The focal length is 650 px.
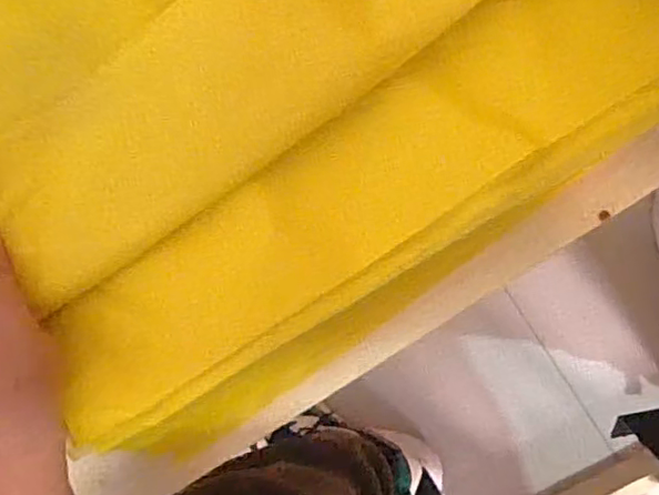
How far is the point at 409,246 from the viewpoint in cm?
29.9

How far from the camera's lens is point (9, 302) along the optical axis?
324mm

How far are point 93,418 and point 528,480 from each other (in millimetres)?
554

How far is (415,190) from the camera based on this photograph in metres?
0.292

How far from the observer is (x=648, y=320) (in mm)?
712

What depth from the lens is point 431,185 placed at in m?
0.289

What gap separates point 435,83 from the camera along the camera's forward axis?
282 millimetres

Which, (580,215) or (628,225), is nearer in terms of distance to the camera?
(580,215)

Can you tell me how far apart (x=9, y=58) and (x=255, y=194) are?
14.1 cm

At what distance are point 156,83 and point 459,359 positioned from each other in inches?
21.05

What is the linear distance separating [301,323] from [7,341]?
13.2 centimetres

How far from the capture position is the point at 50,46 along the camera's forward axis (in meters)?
0.330

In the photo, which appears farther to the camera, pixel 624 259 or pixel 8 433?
pixel 624 259

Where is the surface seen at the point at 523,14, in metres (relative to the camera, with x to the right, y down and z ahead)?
(0.087, -0.103, 0.276)

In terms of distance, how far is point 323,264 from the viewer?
0.311 meters

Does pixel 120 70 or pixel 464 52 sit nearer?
pixel 464 52

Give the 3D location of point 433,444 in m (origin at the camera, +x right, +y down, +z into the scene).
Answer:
(0.128, 0.232, 0.769)

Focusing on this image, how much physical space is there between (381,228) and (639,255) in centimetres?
53.1

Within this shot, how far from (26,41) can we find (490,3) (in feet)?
0.739

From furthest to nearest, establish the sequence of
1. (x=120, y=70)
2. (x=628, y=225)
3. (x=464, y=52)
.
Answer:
(x=628, y=225), (x=120, y=70), (x=464, y=52)

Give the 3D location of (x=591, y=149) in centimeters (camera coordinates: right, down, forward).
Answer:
(12.0, -4.5, 28.2)

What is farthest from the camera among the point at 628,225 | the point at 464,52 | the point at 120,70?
the point at 628,225

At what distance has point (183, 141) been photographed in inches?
12.26
